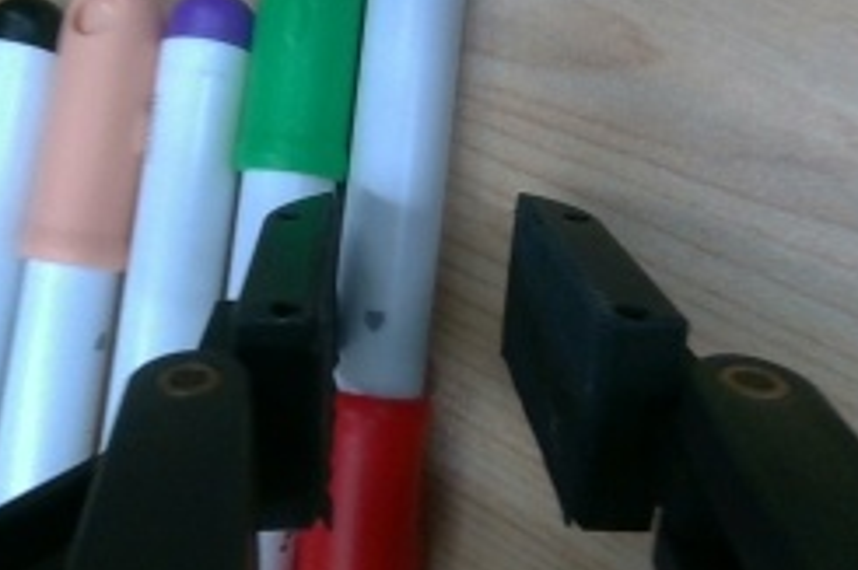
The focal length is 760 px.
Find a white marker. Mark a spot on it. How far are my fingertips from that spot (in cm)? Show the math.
Where the fingertips would meet: at (409, 270), depth ≈ 11.2 cm
White marker: at (78, 218), depth ≈ 11.7 cm
Forward = object depth - fingertip depth = 11.7 - 11.2 = 0.5 cm
Right of the fingertips ≈ -5.0 cm
Down from the fingertips ≈ -0.8 cm
Straight-line distance = √(forward² + right² + down²) = √(0.5² + (-5.0)² + (-0.8)²) = 5.1 cm
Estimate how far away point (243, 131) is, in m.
0.12
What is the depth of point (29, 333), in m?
0.12
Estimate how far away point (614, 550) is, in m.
0.11
